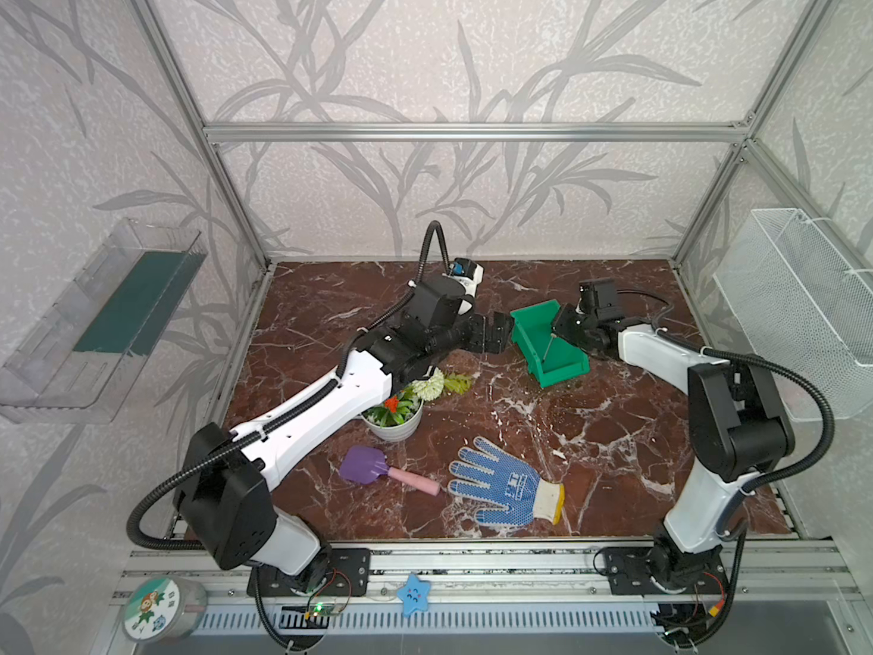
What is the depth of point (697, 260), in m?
1.215
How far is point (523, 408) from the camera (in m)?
0.950
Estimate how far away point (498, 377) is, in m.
1.000
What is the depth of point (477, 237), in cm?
122.8
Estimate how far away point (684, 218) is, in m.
1.185
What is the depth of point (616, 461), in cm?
87.9
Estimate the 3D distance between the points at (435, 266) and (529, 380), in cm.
42.3
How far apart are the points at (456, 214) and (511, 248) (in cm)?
20.4
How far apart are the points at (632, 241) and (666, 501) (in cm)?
69.1
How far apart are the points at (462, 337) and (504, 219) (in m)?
0.591
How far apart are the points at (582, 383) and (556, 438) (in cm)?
15.1
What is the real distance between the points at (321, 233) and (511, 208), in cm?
52.5
